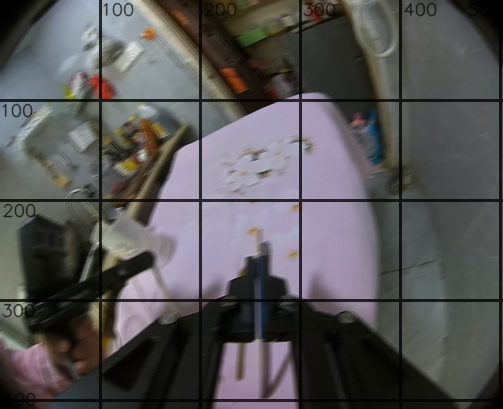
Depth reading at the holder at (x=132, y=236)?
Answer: 11.2 in
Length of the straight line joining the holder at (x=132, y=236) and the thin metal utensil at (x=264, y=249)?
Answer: 10.4 in
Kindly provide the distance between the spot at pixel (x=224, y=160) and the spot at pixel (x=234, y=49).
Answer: 55.7 in
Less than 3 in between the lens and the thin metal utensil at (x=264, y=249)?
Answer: no
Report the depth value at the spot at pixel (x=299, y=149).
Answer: 12.4 in
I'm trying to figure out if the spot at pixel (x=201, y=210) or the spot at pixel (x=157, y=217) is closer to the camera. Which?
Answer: the spot at pixel (x=201, y=210)
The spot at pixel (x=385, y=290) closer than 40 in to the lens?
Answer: yes
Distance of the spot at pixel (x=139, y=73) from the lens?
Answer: 24.6 in
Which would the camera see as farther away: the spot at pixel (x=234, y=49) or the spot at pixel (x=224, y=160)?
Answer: the spot at pixel (x=234, y=49)
